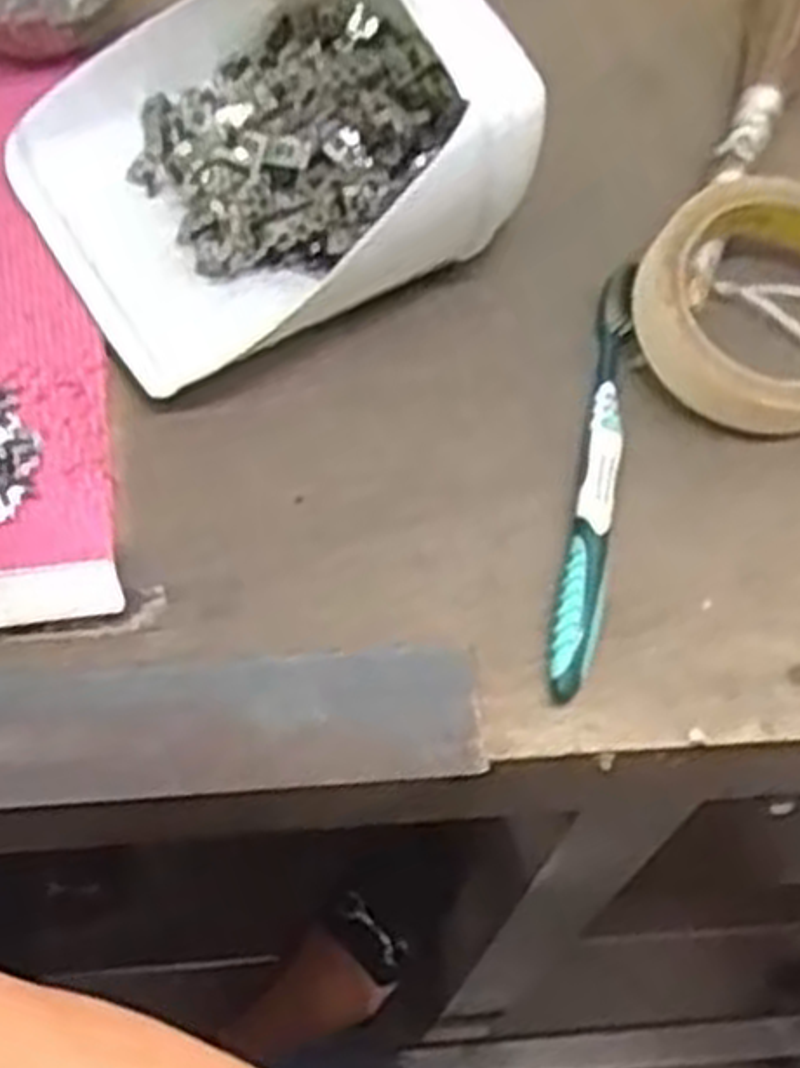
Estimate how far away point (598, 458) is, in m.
0.49
